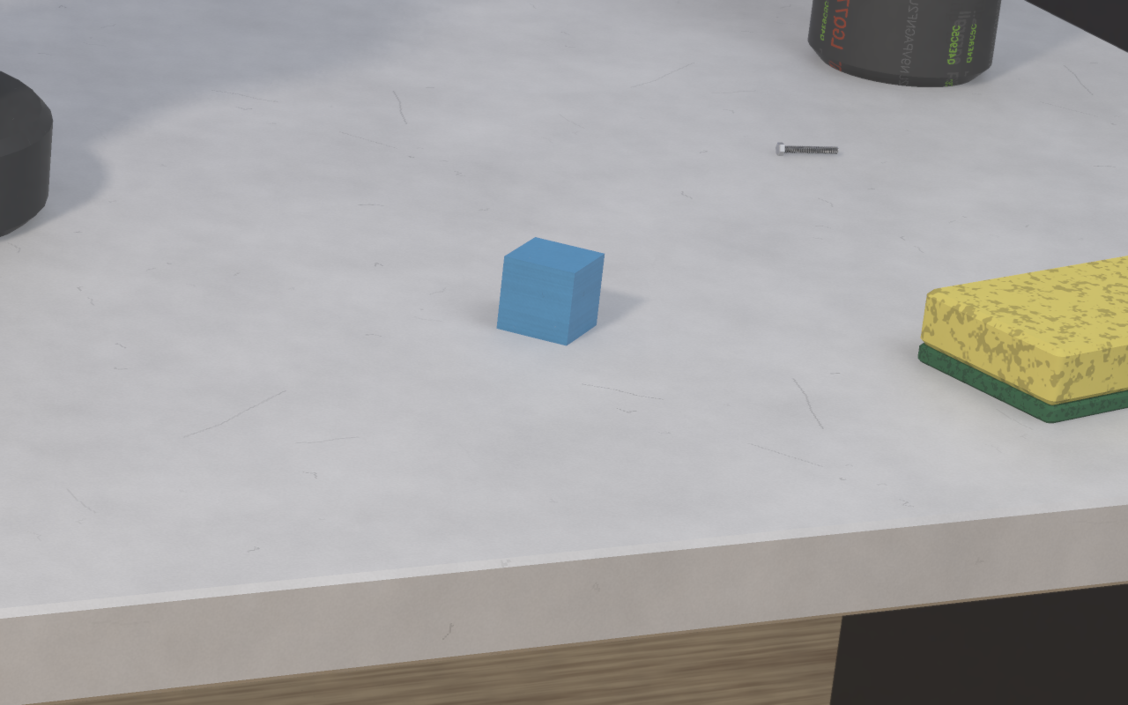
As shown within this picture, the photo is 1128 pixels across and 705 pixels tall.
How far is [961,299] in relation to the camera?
126.4 cm

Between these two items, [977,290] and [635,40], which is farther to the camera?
[635,40]

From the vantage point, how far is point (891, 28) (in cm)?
158.1

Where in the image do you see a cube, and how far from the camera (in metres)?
(550, 291), 1.253 metres

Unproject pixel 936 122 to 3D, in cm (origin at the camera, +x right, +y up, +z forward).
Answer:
(14.9, 9.2, 154.8)

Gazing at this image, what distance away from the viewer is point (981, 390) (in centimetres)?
125.6

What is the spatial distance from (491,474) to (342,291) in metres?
0.159

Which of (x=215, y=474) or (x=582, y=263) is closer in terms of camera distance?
(x=215, y=474)

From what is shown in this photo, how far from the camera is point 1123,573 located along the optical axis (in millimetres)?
1191

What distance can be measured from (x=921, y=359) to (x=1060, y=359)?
63 millimetres

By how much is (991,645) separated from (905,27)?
33.84 inches

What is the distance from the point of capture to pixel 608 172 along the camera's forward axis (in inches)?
56.65

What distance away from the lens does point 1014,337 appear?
124.0cm

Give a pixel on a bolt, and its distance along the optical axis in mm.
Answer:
(798, 149), 1483 mm

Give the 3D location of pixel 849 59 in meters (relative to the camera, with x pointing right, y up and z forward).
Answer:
(0.118, 0.121, 1.593)

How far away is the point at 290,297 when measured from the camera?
1272 mm

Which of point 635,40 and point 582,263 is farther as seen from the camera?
point 635,40

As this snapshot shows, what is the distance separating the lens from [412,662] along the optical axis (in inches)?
42.65

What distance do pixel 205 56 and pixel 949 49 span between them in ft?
1.004
